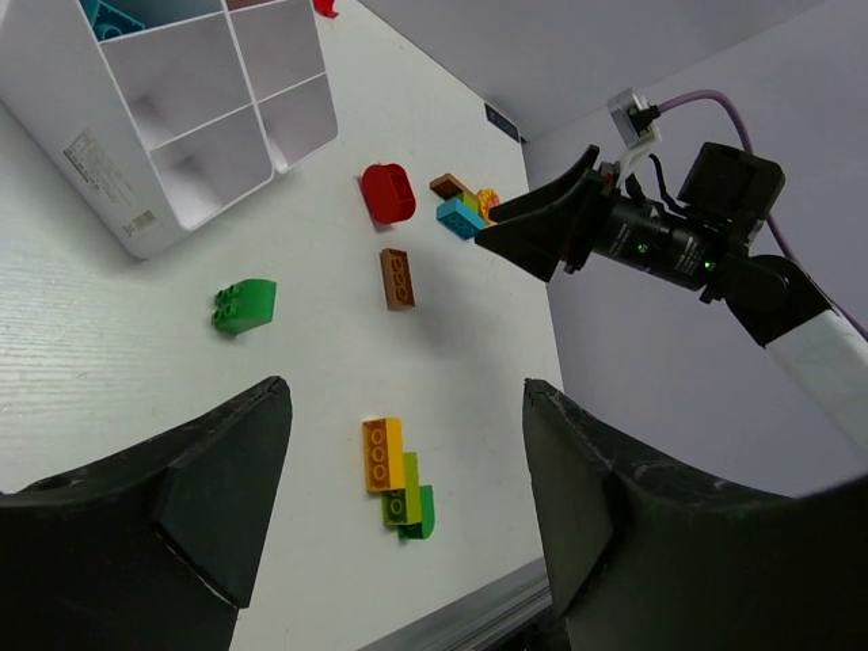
In the photo, does the brown lego at pixel 396,265 appear to the left of the hand?
Yes.
What distance along the pointing axis separates the jaws from the brown lego at pixel 396,265? Use m.
Around 0.339 m.
